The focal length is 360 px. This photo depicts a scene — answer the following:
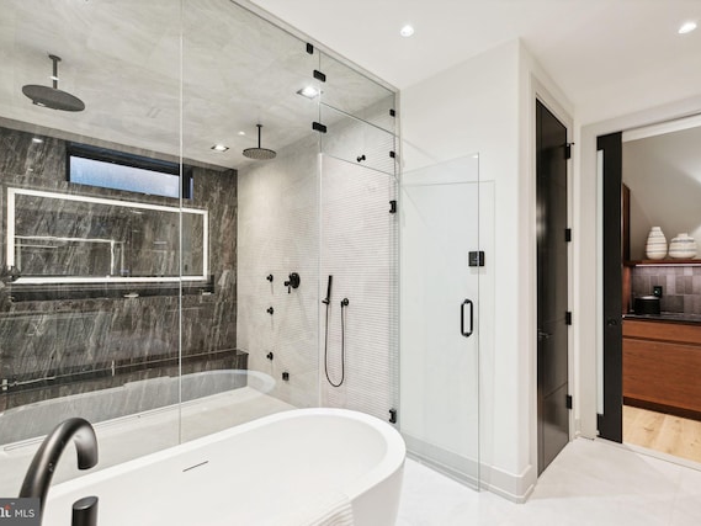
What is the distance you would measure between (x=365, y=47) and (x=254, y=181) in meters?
1.20

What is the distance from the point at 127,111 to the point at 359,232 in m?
1.64

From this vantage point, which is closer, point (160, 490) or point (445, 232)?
point (160, 490)

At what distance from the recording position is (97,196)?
162 centimetres

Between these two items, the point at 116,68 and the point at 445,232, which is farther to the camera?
the point at 445,232

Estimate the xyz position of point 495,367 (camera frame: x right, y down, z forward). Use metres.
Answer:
(0.95, 0.69, 2.35)

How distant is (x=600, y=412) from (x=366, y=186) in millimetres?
2750

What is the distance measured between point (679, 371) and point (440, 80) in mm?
3475

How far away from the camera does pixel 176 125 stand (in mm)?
1823

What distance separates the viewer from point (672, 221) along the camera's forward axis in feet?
13.1

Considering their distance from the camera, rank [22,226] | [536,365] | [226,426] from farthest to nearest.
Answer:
[536,365] → [226,426] → [22,226]

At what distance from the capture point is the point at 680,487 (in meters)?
2.34

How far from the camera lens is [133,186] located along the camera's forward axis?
1737 mm

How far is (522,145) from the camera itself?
2288mm

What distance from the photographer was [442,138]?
8.72 feet

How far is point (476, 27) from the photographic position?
7.18 ft

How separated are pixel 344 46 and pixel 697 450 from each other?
159 inches

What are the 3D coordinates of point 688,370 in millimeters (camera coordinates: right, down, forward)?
(3131, 995, 3322)

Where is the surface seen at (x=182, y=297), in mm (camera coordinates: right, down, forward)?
(-893, 184, 1890)

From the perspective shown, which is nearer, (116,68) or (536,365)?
(116,68)

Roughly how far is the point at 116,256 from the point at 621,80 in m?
3.66

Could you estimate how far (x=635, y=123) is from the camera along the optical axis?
2.86m

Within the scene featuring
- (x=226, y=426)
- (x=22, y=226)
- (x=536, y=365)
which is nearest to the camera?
(x=22, y=226)
